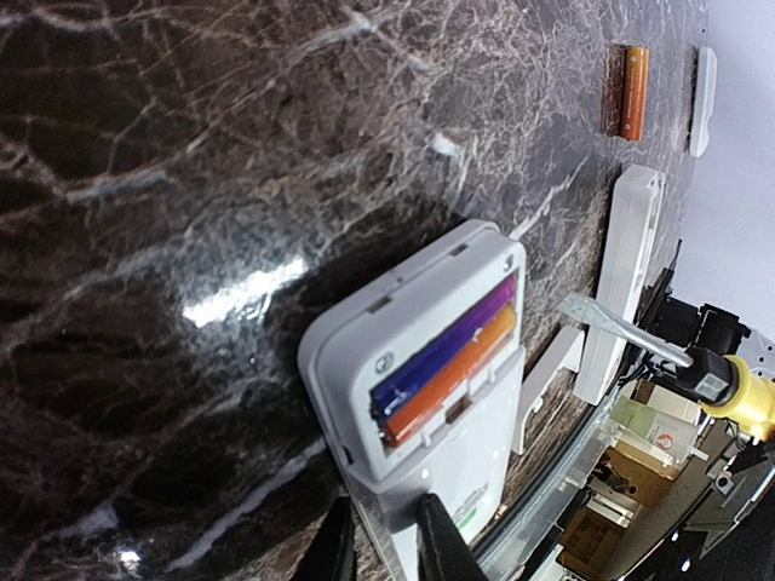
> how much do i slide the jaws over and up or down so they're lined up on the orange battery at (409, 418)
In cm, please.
0.4 cm to the right and 3.4 cm up.
